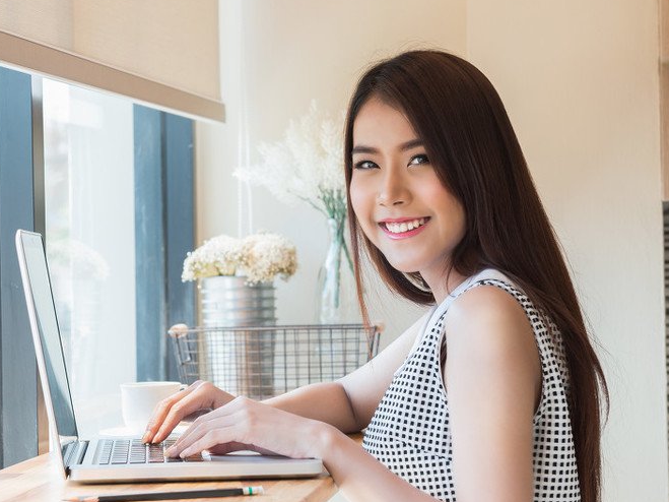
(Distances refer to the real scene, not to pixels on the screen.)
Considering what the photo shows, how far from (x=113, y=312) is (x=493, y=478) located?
1434 mm

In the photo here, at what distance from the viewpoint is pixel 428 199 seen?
58.7 inches

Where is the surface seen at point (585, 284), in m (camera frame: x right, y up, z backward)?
(0.57, -0.08, -2.51)

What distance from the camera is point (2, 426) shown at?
75.8 inches

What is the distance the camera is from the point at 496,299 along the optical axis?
1306 mm

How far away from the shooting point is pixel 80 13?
6.49ft

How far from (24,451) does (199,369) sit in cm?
42

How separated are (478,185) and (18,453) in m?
1.04

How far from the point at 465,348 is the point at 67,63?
3.24ft

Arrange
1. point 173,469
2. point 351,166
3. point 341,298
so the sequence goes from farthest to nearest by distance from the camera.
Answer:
1. point 341,298
2. point 351,166
3. point 173,469

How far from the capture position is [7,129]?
6.41 ft

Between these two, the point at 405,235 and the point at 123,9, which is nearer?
the point at 405,235

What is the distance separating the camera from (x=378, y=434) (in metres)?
1.46

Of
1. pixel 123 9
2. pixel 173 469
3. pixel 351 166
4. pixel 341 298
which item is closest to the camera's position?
pixel 173 469

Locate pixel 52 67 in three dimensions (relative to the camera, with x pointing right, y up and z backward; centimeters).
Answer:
(-49, 32, -183)

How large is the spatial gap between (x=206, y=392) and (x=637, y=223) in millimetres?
1263

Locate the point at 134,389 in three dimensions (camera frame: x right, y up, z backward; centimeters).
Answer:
(-36, -25, -189)

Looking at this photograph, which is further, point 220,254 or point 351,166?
point 220,254

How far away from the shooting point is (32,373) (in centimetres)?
200

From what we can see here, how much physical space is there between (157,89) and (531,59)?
0.86 metres

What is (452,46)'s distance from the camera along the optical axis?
8.83 ft

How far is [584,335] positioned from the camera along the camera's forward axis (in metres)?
1.39

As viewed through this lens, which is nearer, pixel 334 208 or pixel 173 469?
pixel 173 469
